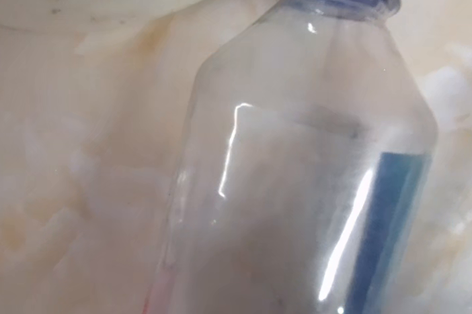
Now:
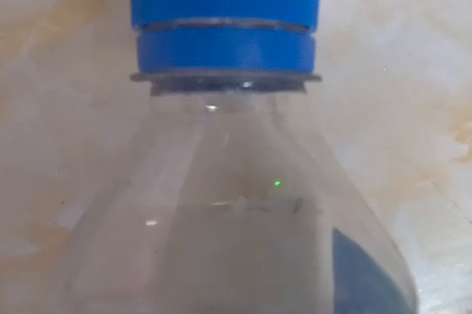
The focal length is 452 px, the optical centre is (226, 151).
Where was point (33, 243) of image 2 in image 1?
out of view
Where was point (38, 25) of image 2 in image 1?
out of view
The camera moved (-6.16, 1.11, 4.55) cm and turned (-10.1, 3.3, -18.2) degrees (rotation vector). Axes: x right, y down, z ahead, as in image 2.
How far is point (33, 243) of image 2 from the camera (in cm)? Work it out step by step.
In image 1: out of view, so can't triangulate
Estimated depth ≈ 11.5 cm
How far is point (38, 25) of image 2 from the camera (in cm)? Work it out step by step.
In image 1: out of view, so can't triangulate
Estimated depth ≈ 10.7 cm
